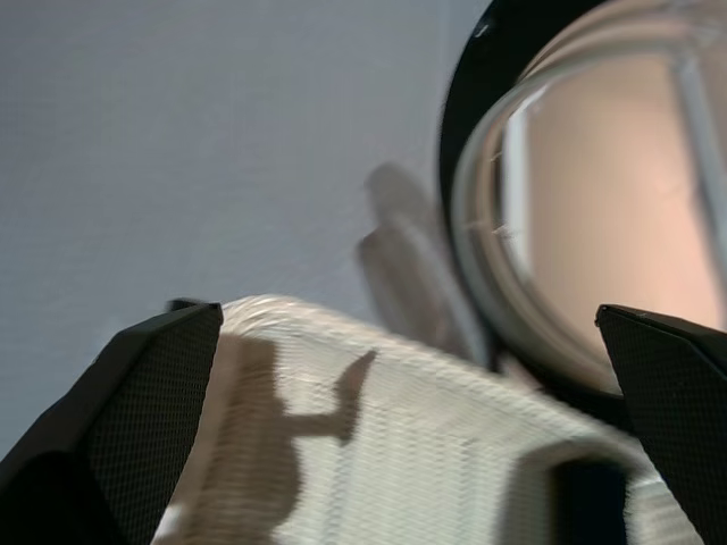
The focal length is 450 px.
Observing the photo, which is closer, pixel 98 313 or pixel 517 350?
pixel 517 350

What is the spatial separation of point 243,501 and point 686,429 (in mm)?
244

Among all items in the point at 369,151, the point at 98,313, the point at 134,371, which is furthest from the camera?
the point at 369,151

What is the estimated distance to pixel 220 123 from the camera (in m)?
0.715

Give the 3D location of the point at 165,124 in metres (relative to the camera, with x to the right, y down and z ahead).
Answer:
(-0.301, -0.235, 0.683)

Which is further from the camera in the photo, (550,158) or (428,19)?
(428,19)

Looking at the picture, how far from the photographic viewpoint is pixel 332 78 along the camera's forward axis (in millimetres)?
820

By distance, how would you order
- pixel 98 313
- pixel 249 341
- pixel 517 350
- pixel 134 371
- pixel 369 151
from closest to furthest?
pixel 134 371 < pixel 249 341 < pixel 517 350 < pixel 98 313 < pixel 369 151

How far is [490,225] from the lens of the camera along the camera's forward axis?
13.63 inches

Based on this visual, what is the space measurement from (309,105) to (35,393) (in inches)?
23.30

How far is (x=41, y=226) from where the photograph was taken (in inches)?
22.70

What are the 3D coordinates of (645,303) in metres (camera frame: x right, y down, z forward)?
(0.191, 0.019, 0.295)

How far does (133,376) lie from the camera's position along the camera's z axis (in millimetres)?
73

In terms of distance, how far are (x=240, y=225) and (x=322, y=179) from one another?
0.161 meters

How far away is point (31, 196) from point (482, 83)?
583mm

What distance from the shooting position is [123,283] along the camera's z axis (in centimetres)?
58.4

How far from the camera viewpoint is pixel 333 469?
286 millimetres

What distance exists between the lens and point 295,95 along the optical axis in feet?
2.565

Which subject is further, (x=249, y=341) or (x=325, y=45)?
(x=325, y=45)

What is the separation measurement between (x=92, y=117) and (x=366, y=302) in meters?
0.491

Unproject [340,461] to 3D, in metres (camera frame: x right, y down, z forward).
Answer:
(-0.013, 0.121, 0.289)

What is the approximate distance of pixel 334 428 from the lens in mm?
294

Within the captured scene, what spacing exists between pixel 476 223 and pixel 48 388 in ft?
1.705
